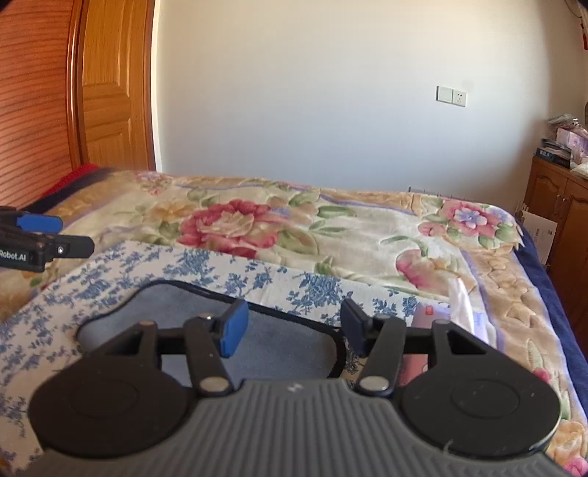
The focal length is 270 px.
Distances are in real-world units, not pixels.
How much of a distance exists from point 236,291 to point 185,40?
180.9 cm

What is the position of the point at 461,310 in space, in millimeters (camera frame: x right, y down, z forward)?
(151, 64, 209)

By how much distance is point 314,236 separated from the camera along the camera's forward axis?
58.7 cm

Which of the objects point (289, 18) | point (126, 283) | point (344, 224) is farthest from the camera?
point (289, 18)

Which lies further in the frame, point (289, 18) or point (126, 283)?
point (289, 18)

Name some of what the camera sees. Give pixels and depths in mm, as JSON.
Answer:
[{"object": "wooden door", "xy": [110, 91], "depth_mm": 1201}]

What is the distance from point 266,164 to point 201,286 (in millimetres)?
1325

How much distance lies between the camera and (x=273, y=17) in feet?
3.803

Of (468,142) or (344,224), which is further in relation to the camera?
(468,142)

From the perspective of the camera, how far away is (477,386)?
0.047 metres

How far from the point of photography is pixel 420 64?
1.089 m

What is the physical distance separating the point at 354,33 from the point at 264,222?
3.994 feet

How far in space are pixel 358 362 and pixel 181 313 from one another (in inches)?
8.80

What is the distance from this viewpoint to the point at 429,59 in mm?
1058

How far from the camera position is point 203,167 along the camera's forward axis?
1.742 meters

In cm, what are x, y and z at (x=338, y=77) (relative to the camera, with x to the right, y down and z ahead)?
(22.6, -87.1, 125.7)

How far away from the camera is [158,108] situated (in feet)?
5.308

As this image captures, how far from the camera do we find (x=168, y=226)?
609mm
